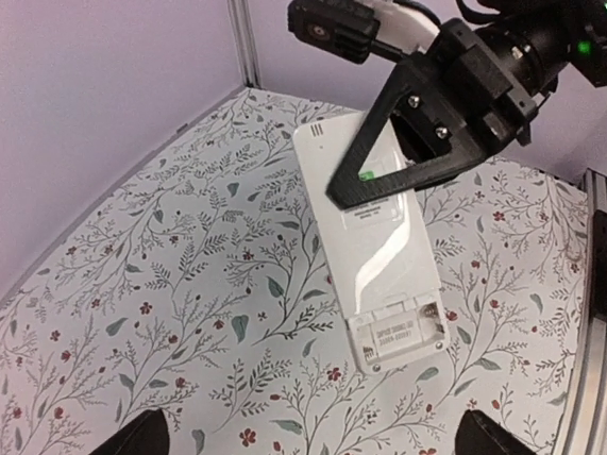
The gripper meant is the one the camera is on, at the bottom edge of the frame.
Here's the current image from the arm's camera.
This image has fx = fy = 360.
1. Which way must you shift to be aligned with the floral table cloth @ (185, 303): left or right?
Left
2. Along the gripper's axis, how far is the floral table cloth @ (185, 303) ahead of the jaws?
280 millimetres
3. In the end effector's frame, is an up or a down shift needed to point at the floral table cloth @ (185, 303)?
Down
